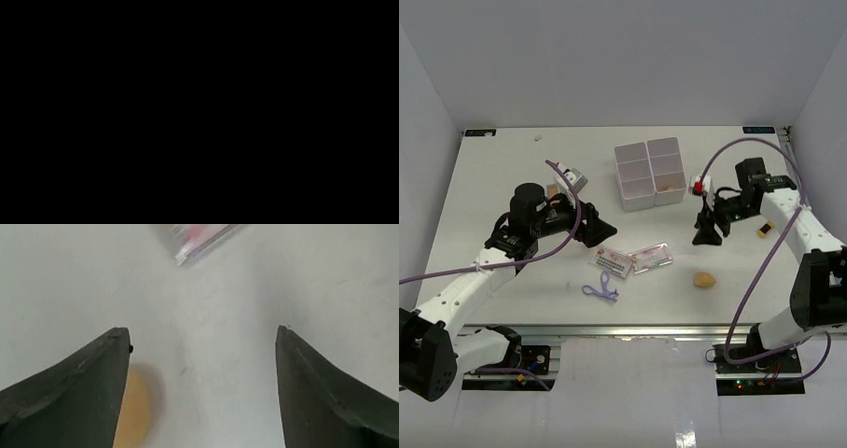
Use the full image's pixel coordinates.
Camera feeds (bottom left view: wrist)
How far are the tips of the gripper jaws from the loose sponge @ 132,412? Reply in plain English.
The gap from the gripper tips to the loose sponge @ 132,412 is around 12.6 centimetres.
